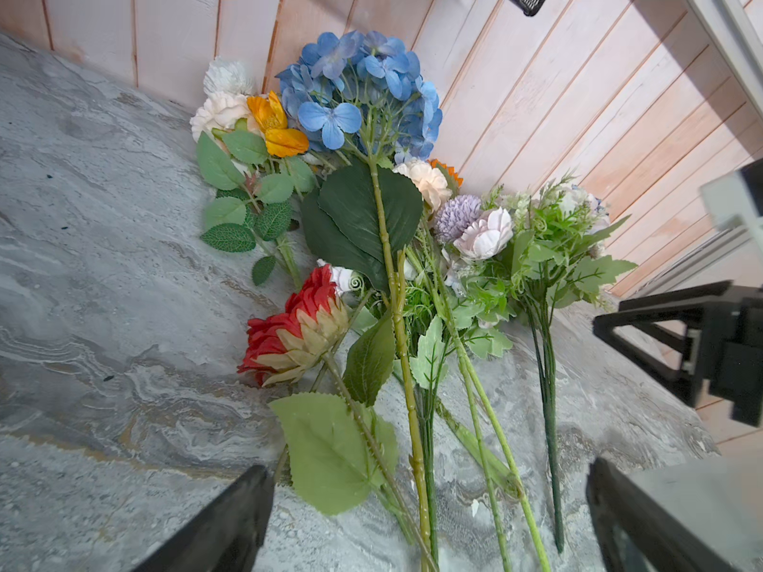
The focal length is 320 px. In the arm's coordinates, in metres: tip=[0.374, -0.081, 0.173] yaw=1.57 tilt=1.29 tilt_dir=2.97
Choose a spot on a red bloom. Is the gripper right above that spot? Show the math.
Red bloom: at (291, 338)
Spot straight below the gripper: (290, 559)
Gap right in the picture ≈ -0.042 m
Gap up in the picture ≈ 0.094 m
Picture right, in the arm's axes = (cos(yaw), sin(yaw)) = (cos(1.57), sin(1.57)) = (0.001, 1.000)
Picture up, in the arm's axes = (-sin(yaw), cos(yaw)) = (-1.000, 0.001)
Move = gap right × picture right + gap up × picture up = -0.042 × (0.001, 1.000) + 0.094 × (-1.000, 0.001) = (-0.094, -0.042) m
Goal = tip + move = (0.374, -0.081) + (-0.094, -0.042) = (0.280, -0.123) m
Length of the move = √((-0.094)² + (-0.042)²) = 0.103 m
Lined up (within 0.02 m)? 0.103 ≥ 0.02, so no
